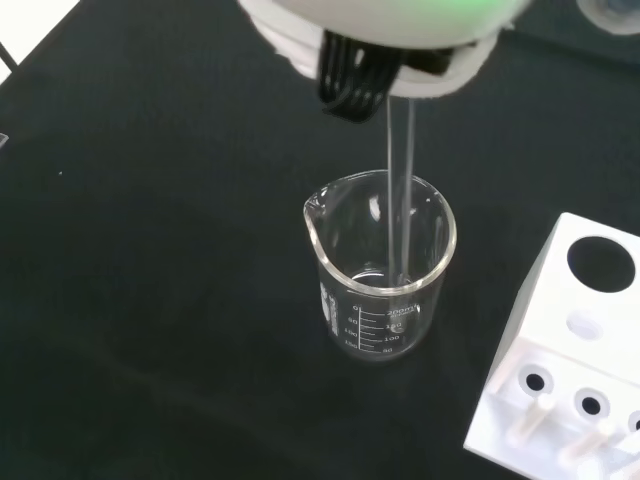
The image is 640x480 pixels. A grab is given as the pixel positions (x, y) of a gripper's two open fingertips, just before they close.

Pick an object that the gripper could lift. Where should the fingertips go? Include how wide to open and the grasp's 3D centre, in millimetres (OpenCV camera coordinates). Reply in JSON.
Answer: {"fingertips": [[289, 248], [465, 263]], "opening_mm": 90, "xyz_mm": [27, 8, 312]}

